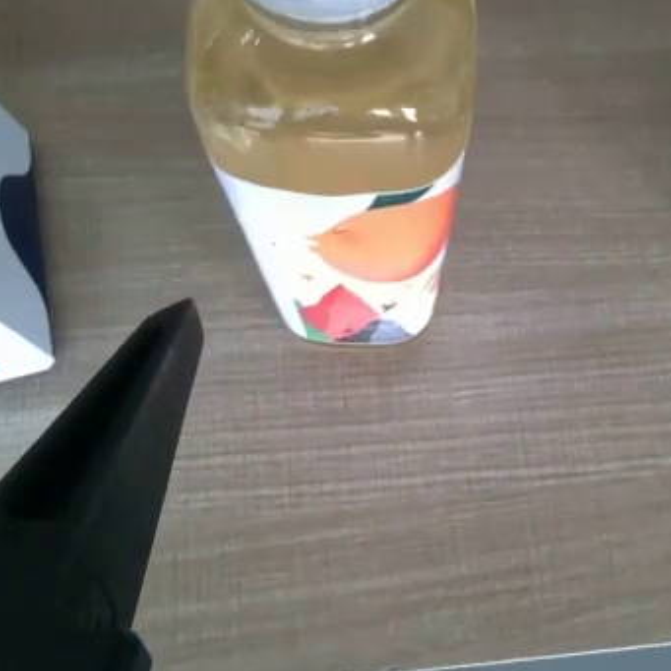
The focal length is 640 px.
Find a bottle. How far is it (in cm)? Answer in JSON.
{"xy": [329, 77], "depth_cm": 13.1}
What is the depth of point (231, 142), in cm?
14.2
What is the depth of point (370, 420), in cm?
25.6
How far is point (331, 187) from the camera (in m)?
0.146
